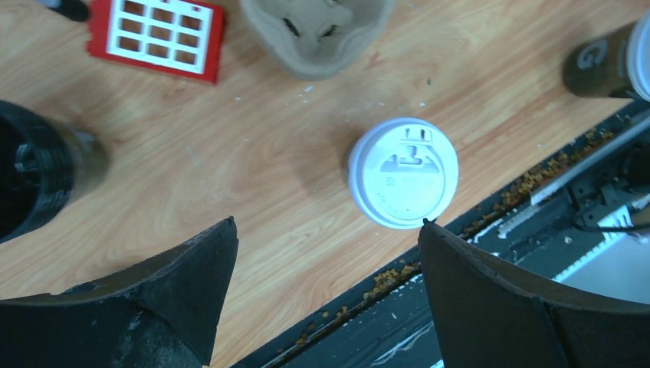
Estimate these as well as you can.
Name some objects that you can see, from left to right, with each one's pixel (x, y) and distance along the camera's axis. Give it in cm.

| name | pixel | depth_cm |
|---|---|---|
| black cylindrical container | [46, 165] | 19.4 |
| cup with white lid | [402, 172] | 25.5 |
| cup with white lid | [616, 64] | 32.1 |

